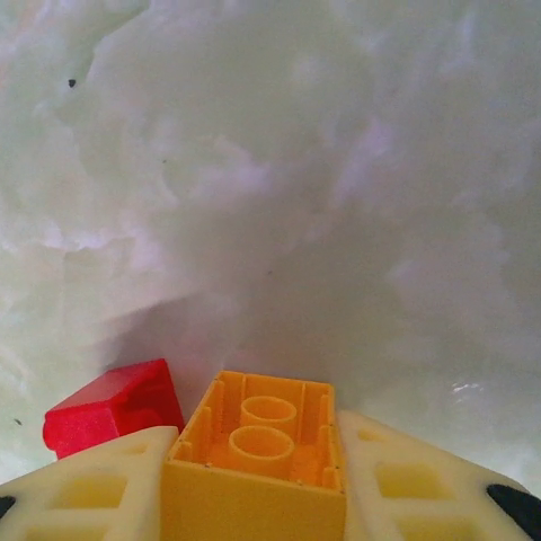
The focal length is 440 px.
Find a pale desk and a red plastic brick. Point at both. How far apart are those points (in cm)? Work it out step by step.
Pale desk: at (327, 169), depth ~ 11.0 cm
Red plastic brick: at (115, 406), depth ~ 10.1 cm
Offset across the image ~ 7.6 cm
Depth offset = 11.0 - 10.1 = 0.9 cm
Straight-line distance = sqrt(offset across the image**2 + depth offset**2) = sqrt(7.6**2 + 0.9**2) = 7.7 cm
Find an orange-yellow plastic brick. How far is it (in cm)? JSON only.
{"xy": [259, 437], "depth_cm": 8.5}
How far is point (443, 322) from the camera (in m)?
0.109
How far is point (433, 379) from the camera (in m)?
0.111
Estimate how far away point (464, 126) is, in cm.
10.2
